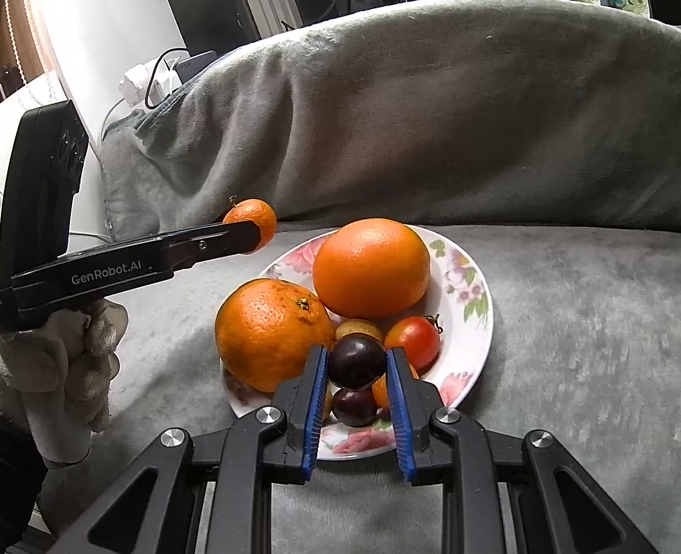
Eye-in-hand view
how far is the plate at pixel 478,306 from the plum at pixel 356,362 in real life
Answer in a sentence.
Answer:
The real-world distance between the plum at pixel 356,362 and the plate at pixel 478,306 is approximately 3.6 inches.
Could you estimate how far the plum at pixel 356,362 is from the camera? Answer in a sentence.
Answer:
From where the picture was taken, the plum at pixel 356,362 is about 4.5 inches away.
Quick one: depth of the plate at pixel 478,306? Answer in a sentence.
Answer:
The estimated depth of the plate at pixel 478,306 from the camera is 6.6 inches.
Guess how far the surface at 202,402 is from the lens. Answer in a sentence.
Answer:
The estimated depth of the surface at 202,402 from the camera is 8.3 inches.
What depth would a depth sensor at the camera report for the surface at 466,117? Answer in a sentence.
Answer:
The estimated depth of the surface at 466,117 from the camera is 7.7 inches.
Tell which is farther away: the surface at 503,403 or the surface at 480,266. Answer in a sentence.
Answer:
Out of the surface at 503,403 and the surface at 480,266, the one further from the camera is the surface at 480,266.
